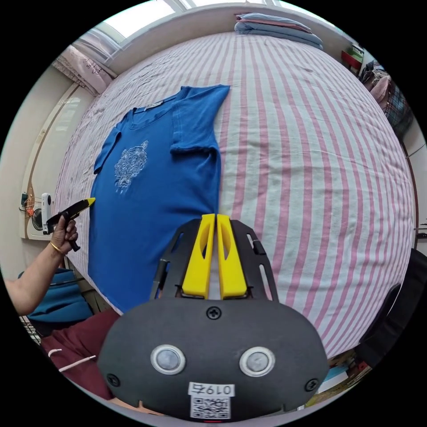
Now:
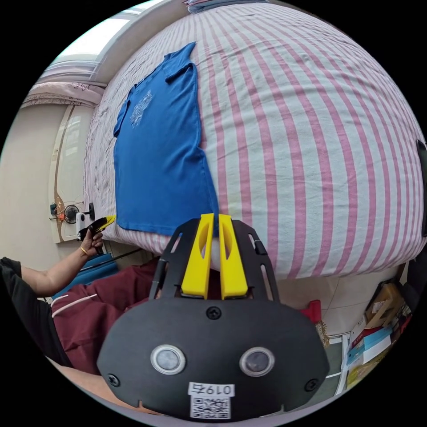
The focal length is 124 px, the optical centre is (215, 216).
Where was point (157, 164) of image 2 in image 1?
[147, 279]
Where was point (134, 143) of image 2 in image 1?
[116, 218]
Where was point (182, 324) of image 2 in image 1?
on the gripper
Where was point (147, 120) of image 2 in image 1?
[134, 201]
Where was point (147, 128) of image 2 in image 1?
[133, 216]
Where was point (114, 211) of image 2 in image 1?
[85, 257]
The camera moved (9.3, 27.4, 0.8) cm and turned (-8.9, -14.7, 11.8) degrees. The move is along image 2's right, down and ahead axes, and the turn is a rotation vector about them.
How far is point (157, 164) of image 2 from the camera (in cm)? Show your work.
In image 1: (147, 279)
Lens distortion: too large to triangulate
Depth ≈ 30.0 cm
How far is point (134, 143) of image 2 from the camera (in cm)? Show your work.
In image 1: (116, 218)
Lens distortion: too large to triangulate
Depth ≈ 35.6 cm
